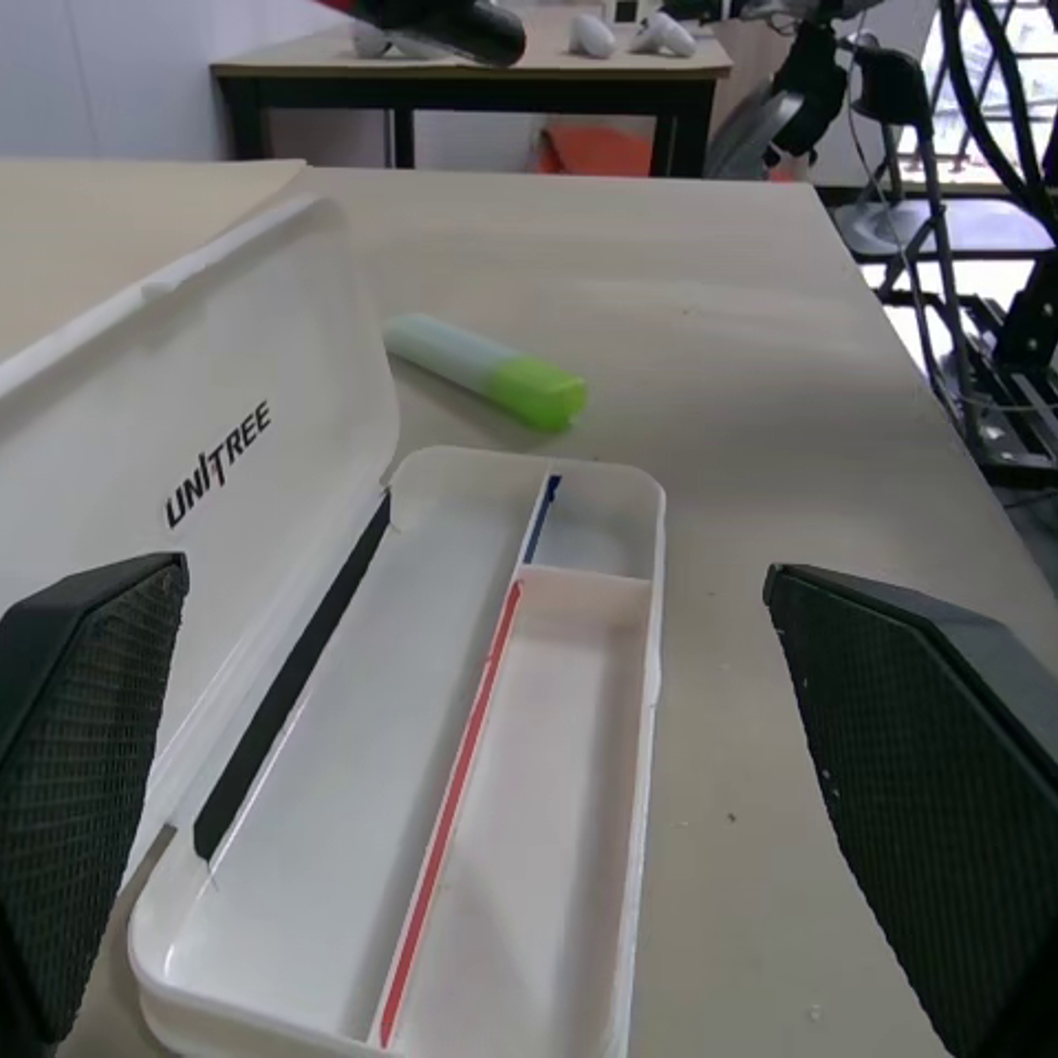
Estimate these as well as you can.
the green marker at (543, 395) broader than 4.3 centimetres no
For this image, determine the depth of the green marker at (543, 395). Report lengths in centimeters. 33.3 centimetres, roughly.
